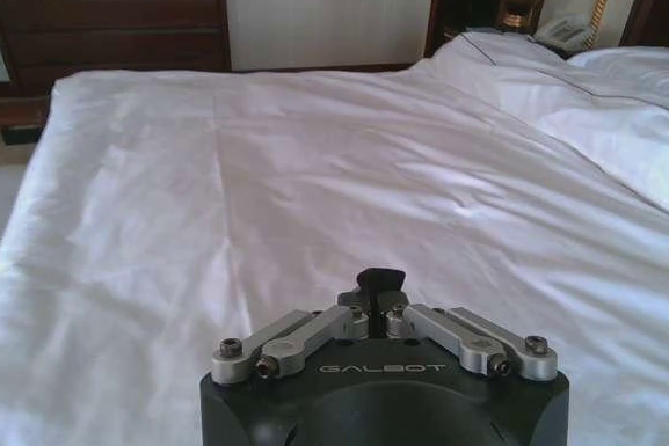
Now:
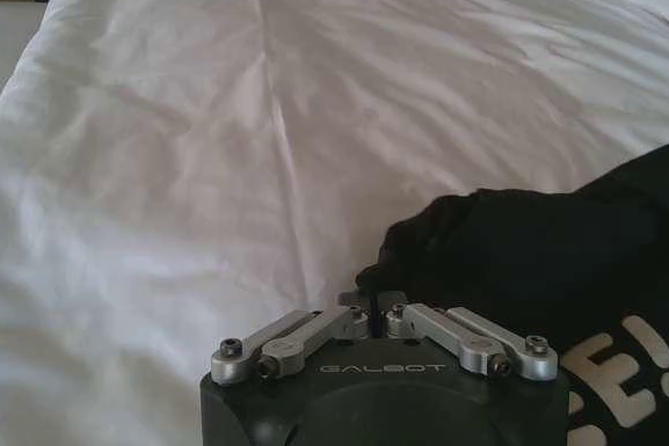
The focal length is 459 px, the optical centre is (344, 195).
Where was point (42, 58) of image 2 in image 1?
[21, 261]
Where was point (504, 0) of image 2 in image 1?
[439, 147]
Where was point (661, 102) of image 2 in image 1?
[577, 246]
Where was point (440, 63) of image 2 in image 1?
[385, 225]
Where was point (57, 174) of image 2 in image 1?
[40, 403]
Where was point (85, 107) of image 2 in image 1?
[64, 315]
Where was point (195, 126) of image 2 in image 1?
[168, 327]
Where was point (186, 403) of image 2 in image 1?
out of view
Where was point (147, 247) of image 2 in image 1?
out of view
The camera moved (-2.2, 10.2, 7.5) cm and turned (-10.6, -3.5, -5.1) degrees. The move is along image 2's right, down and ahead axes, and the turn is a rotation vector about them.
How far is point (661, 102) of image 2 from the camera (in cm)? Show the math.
Same point in image 1: (577, 246)
Lens distortion: small
With the camera's turn undone = (577, 246) rotated by (10.6, 3.5, 5.1) degrees = (610, 184)
Disparity in y = 184 - 102 = 82 px
Pixels from centre = 184 - 195 = -11 px
Depth = (focal length · move down - pixels from centre · move ahead) / disparity = (459 · 10.2 - (-11) · 7.5) / 82 = (4681.8 - (-82.5)) / 82 = 4764.3 / 82 = 58.1 cm
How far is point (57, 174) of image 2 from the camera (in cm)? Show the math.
Same point in image 1: (40, 403)
Lens distortion: small
With the camera's turn undone = (40, 403) rotated by (10.6, 3.5, 5.1) degrees = (82, 279)
Disparity in y = 279 - 174 = 105 px
Pixels from centre = 279 - 195 = 84 px
Depth = (focal length · move down - pixels from centre · move ahead) / disparity = (459 · 10.2 - 84 · 7.5) / 105 = (4681.8 - 630) / 105 = 4051.8 / 105 = 38.6 cm
